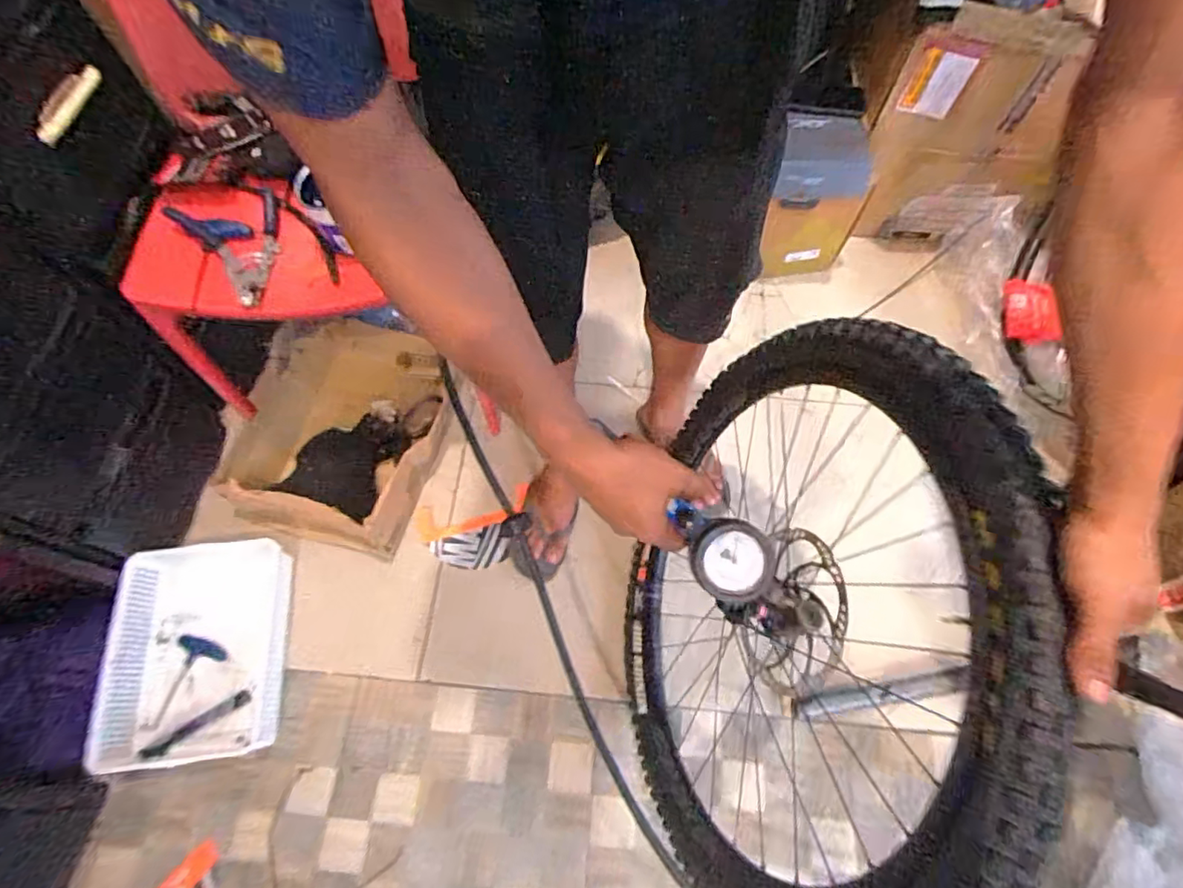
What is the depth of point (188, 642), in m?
0.920
